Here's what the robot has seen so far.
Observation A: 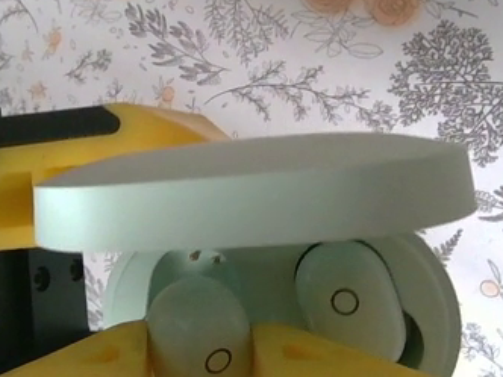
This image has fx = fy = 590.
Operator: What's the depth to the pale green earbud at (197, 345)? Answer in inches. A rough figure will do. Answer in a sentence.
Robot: That's 3in.
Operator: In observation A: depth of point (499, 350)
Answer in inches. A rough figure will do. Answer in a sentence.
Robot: Its depth is about 12in.
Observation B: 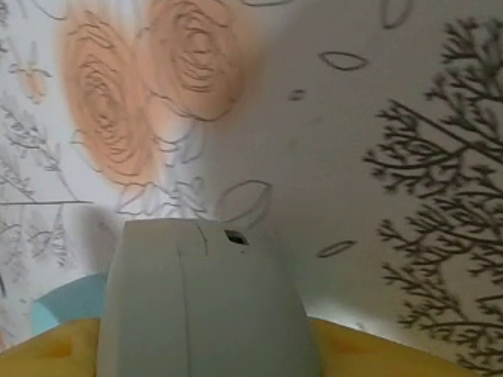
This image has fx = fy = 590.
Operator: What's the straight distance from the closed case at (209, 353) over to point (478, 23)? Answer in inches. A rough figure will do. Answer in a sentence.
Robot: They're about 2in apart.
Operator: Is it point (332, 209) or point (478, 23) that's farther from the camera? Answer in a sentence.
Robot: Point (332, 209) is farther.
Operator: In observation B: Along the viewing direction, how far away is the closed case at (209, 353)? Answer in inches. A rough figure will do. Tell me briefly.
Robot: About 3in.
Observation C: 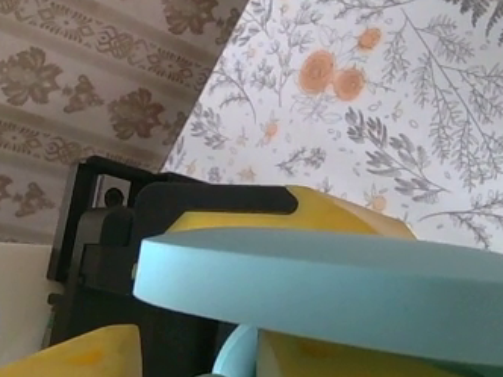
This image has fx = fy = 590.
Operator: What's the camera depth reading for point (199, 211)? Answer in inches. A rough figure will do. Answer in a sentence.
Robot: Point (199, 211) sits about 5in away.
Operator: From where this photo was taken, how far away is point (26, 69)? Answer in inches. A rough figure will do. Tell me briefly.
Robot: About 24in.
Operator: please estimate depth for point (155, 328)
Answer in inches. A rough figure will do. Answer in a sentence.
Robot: That's 6in.
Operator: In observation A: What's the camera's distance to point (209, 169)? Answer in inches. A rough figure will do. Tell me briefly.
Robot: Maybe 3in.
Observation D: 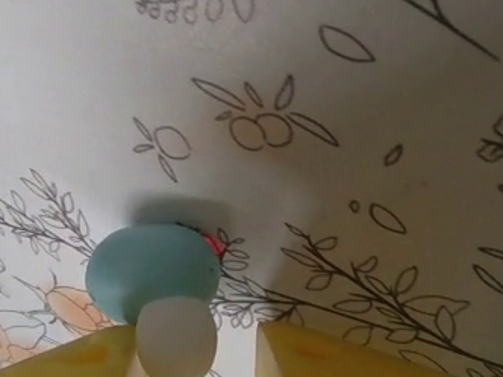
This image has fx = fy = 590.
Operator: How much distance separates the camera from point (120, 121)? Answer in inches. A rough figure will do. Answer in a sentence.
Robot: It's roughly 3in from the lens.
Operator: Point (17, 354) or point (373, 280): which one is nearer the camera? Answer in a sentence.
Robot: It looks like point (373, 280) is nearer.
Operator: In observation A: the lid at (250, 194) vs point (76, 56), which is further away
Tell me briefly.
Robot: Looks like point (76, 56).
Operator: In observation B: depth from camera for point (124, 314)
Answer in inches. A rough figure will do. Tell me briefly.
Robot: 3in from the camera.
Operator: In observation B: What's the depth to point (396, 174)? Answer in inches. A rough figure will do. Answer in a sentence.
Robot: Point (396, 174) sits about 3in away.
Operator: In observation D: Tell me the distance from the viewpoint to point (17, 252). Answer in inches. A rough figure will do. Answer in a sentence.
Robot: It's 5in away.
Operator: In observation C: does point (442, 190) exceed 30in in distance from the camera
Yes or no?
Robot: no
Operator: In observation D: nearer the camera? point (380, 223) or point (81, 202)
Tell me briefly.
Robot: Point (380, 223), it seems.
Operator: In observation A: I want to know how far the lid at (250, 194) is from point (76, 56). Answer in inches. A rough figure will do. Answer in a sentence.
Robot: That's roughly 17in.
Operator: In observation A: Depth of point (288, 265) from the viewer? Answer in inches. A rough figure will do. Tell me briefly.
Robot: Depth: 4in.
